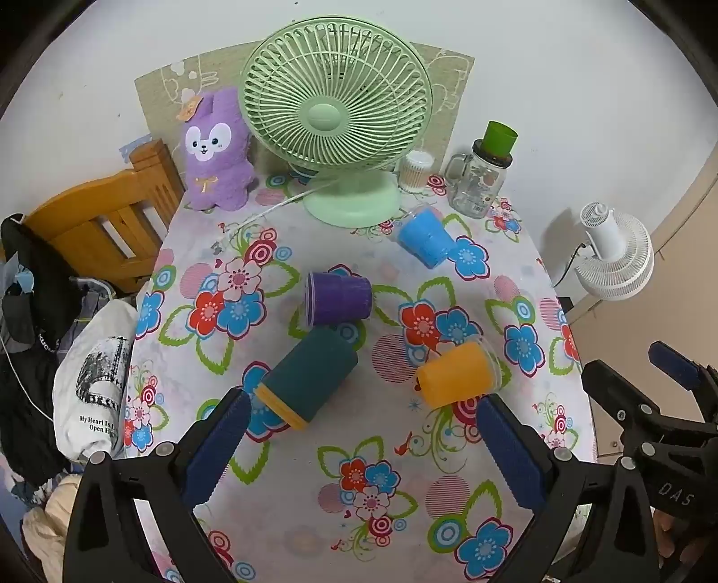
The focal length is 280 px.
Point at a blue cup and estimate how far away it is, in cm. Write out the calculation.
Position in the image: (422, 233)
Opposite edges: (405, 217), (448, 254)
Size in pixels = sqrt((448 - 405)^2 + (254 - 217)^2) = 57 px
Actual size: about 8.0 cm
Distance from the camera = focal length * actual size / size in pixels = 280 * 8.0 / 57 = 39.3 cm
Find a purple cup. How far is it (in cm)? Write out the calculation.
Position in the image: (335, 298)
Opposite edges: (338, 274), (338, 323)
Size in pixels = 323 - 274 = 49 px
Actual size: about 5.7 cm
Distance from the camera = focal length * actual size / size in pixels = 280 * 5.7 / 49 = 32.6 cm
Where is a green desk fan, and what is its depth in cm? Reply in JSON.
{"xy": [335, 93], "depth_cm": 20.0}
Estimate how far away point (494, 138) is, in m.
0.333
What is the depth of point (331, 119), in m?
0.227
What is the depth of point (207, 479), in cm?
6.6
